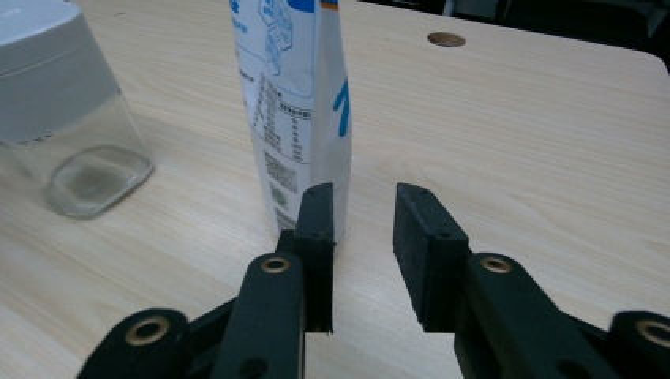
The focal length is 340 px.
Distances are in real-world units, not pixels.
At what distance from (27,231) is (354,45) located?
36.9 centimetres

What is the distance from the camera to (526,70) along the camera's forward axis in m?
0.396

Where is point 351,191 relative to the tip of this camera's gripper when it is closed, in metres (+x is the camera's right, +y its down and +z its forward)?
(0.004, -0.005, 0.143)

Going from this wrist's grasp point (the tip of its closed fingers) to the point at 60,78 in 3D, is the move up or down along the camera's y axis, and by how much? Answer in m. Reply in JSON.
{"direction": "up", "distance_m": 0.065}

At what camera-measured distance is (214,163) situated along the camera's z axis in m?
0.272

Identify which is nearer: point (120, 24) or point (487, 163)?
point (487, 163)

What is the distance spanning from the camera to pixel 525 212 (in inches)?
9.68

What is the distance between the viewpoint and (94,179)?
8.76 inches

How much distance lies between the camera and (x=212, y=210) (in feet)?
0.784

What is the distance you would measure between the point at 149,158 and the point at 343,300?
181 mm

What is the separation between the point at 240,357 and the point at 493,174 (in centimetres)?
26.5

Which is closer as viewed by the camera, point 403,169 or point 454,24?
point 403,169

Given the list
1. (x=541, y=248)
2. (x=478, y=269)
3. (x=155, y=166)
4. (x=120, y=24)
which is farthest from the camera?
(x=120, y=24)

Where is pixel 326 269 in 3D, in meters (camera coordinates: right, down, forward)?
(-0.002, 0.018, 0.076)

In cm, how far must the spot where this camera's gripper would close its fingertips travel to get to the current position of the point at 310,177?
4.1

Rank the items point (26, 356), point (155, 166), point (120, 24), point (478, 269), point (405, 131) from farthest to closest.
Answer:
point (120, 24)
point (405, 131)
point (155, 166)
point (26, 356)
point (478, 269)

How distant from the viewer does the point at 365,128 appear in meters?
0.307

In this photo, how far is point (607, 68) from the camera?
1.333ft

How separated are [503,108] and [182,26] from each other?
1.354 ft

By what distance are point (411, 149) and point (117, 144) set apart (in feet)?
0.718

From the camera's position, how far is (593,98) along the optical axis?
14.01 inches

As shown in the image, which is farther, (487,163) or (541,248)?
(487,163)

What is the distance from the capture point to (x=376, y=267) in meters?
0.212

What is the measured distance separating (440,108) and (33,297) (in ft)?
1.101

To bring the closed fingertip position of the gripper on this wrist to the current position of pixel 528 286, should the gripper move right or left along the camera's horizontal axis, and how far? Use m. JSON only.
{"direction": "right", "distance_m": 0.027}

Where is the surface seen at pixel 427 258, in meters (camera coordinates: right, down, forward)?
(0.021, 0.015, 0.076)

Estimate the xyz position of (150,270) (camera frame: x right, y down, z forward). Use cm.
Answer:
(-11.0, 4.9, 20.5)
